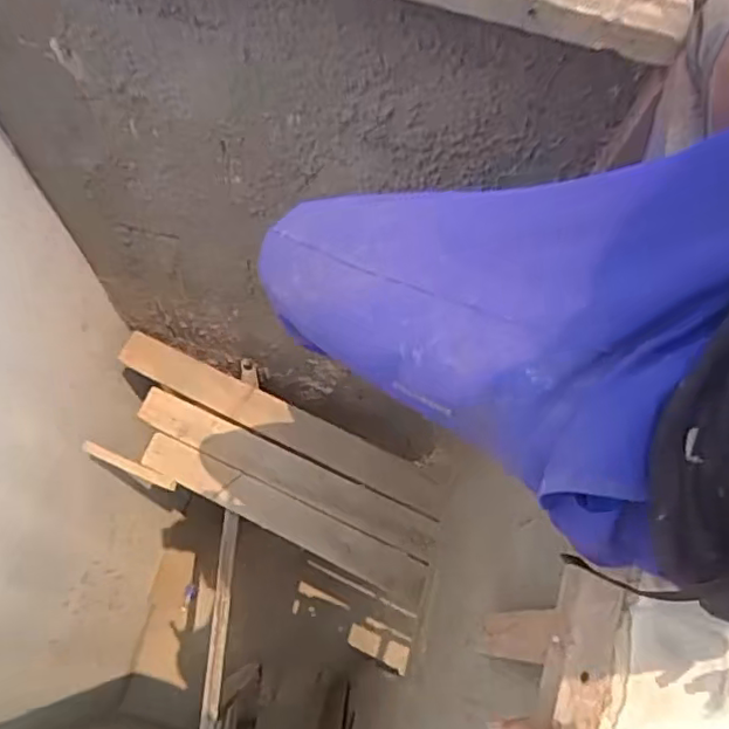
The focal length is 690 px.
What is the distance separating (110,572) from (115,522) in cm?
21.2

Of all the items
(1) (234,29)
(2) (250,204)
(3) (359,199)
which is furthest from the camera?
(2) (250,204)

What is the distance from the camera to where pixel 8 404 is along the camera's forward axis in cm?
159.2

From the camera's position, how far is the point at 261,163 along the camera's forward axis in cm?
121.2

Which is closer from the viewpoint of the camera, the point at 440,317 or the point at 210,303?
the point at 440,317

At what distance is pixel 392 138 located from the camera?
1.077 meters

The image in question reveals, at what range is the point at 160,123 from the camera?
117.2 cm

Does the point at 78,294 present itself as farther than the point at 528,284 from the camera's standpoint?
Yes

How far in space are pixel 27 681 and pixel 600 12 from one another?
221.5 centimetres

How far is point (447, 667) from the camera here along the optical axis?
116.2cm

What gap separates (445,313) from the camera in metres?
0.534

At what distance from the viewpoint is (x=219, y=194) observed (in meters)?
1.320

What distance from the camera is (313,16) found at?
92.4 centimetres

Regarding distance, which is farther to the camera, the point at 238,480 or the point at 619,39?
the point at 238,480

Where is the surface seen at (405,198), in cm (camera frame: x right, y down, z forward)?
(2.9, -12.6, 58.4)

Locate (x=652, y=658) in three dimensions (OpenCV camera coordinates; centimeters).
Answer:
(22.7, 23.7, 54.6)

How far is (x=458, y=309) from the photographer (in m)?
0.530

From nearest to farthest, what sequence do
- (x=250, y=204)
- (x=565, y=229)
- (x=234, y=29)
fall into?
(x=565, y=229), (x=234, y=29), (x=250, y=204)

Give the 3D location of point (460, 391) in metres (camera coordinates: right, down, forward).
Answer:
(0.070, 0.025, 0.532)

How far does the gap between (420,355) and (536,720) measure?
29.9cm

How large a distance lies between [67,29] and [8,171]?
409 mm

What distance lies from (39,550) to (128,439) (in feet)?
1.429

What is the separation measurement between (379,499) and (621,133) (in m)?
1.145
